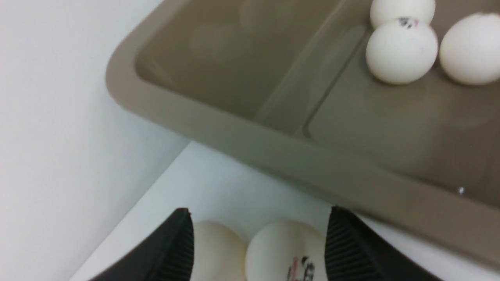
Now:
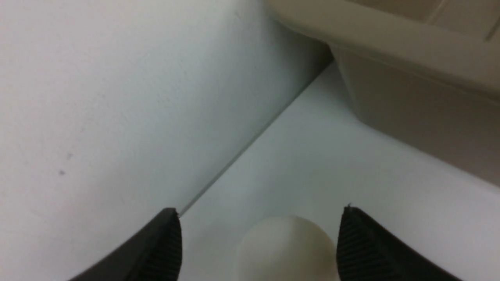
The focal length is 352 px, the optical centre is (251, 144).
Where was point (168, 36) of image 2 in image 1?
[49, 117]
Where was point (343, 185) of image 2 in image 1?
[225, 216]
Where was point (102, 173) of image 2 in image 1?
[6, 231]
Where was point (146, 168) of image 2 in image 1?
[49, 221]
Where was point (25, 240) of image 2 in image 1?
out of view
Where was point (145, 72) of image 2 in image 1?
[33, 147]
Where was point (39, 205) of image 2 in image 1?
out of view
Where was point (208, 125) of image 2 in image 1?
[107, 178]
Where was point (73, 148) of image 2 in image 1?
out of view
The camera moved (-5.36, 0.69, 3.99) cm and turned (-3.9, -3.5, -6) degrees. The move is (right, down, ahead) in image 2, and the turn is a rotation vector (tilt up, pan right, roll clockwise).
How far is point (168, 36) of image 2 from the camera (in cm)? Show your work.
Match in image 1: (49, 117)
Lens distortion: small
With the camera's turn undone = (49, 117) rotated by (3.9, 3.5, 6) degrees = (80, 75)
Disparity in x = 80 - 168 = -88 px
Pixels from centre = 80 - 251 = -171 px
Depth = (focal length * move right - pixels from centre * move ahead) / disparity = (352 * (-5.36) - (-171) * 3.99) / (-88) = (-1886.72 - (-682.29)) / (-88) = -1204.43 / (-88) = 13.7 cm
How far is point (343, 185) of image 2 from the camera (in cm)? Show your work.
Match in image 1: (225, 216)
Lens distortion: small
With the camera's turn undone = (225, 216) rotated by (3.9, 3.5, 6) degrees = (241, 189)
Disparity in x = 241 - 343 = -102 px
Pixels from centre = 241 - 251 = -10 px
Depth = (focal length * move right - pixels from centre * move ahead) / disparity = (352 * (-5.36) - (-10) * 3.99) / (-102) = (-1886.72 - (-39.9)) / (-102) = -1846.82 / (-102) = 18.1 cm
